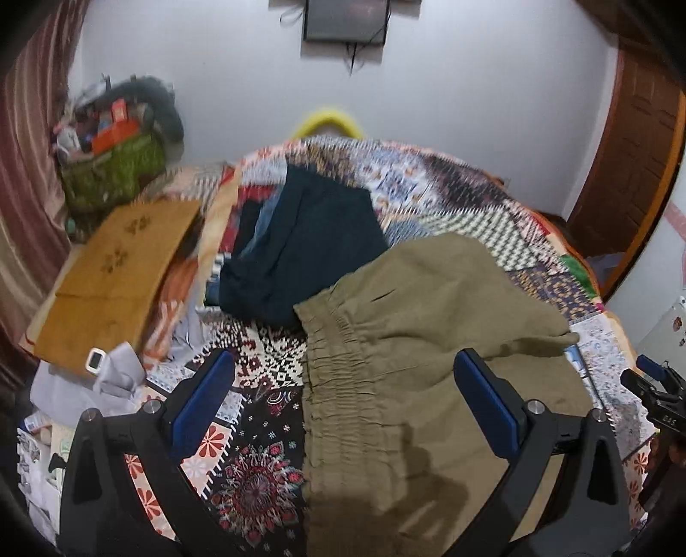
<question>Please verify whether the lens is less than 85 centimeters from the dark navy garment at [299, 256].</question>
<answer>Yes.</answer>
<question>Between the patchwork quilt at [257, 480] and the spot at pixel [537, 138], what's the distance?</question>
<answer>Just about 217.9 centimeters.</answer>
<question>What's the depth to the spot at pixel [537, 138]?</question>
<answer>Somewhere near 131.2 centimeters.</answer>
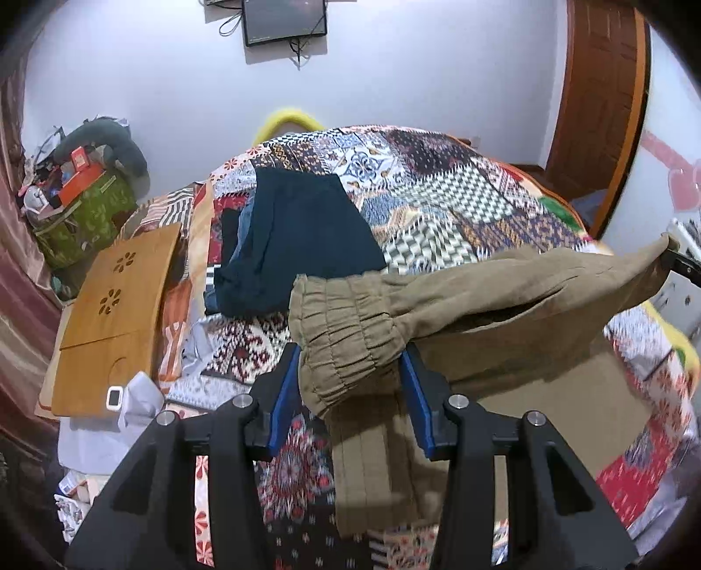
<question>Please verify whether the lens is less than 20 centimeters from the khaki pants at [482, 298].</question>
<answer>Yes.</answer>
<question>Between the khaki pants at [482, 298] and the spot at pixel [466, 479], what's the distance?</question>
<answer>Just about 9.3 centimeters.</answer>
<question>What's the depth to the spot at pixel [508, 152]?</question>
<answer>Somewhere near 175.9 centimeters.</answer>
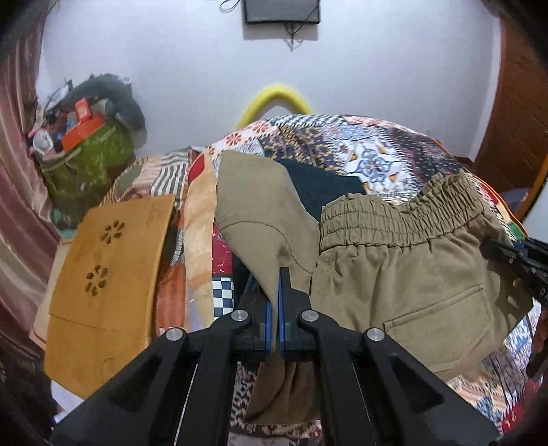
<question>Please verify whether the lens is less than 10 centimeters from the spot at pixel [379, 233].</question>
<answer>No.</answer>
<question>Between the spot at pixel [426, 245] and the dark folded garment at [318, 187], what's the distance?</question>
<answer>Just about 21.2 centimeters.</answer>
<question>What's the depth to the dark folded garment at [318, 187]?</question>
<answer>Somewhere near 34.7 centimeters.</answer>
